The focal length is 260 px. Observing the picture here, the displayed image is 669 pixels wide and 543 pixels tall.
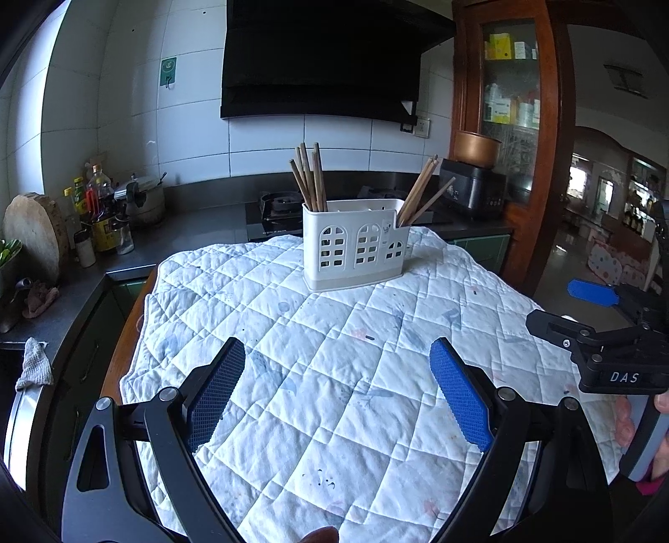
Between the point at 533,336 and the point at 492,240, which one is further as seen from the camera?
the point at 492,240

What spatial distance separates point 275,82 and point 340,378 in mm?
1023

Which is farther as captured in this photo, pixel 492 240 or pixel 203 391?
pixel 492 240

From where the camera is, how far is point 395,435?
21.9 cm

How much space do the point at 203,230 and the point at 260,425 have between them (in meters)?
0.692

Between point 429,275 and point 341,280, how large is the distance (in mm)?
193

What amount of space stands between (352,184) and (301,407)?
1.091 meters

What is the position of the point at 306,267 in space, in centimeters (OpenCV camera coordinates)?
(-4.8, -0.7, 44.7)

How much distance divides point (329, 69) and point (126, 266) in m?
1.020

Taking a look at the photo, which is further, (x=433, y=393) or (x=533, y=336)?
(x=533, y=336)

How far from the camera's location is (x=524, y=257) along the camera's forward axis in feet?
3.201

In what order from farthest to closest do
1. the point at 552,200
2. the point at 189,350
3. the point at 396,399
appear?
the point at 552,200, the point at 189,350, the point at 396,399

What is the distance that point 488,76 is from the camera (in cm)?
89.7

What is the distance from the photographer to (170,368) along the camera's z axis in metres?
0.273

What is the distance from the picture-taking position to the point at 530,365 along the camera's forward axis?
11.20 inches

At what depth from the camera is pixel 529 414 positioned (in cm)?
5.5

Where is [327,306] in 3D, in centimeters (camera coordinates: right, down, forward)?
(-1.1, 5.6, 40.8)

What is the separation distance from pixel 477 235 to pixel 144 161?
142.5 centimetres

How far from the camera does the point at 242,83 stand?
29.48 inches

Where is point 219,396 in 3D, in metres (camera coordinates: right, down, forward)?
(-0.044, 0.048, 0.084)

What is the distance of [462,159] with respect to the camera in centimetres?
95.9

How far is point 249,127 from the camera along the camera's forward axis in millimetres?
924

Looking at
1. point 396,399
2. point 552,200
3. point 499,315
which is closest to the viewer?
point 396,399
